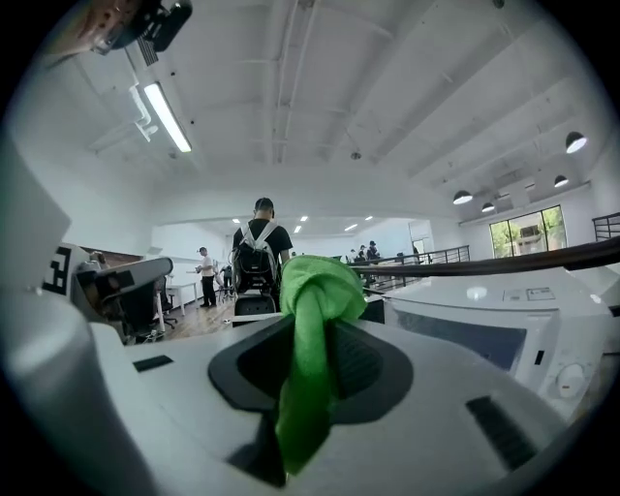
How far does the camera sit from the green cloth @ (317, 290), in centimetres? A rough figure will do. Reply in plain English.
The distance from the camera to the green cloth @ (317, 290) is 10 cm.

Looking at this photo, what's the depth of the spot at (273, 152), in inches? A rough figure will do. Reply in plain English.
From the viewpoint of this photo, the spot at (273, 152) is 108 in away.

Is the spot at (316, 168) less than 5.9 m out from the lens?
yes

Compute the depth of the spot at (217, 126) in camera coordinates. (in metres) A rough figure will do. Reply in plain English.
Measured from the camera, the spot at (217, 126) is 1.81 m away.

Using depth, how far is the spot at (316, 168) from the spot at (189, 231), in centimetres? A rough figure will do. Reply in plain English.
Measured point to point, the spot at (316, 168) and the spot at (189, 231) are 397 cm apart.

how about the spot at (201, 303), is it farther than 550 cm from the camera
no

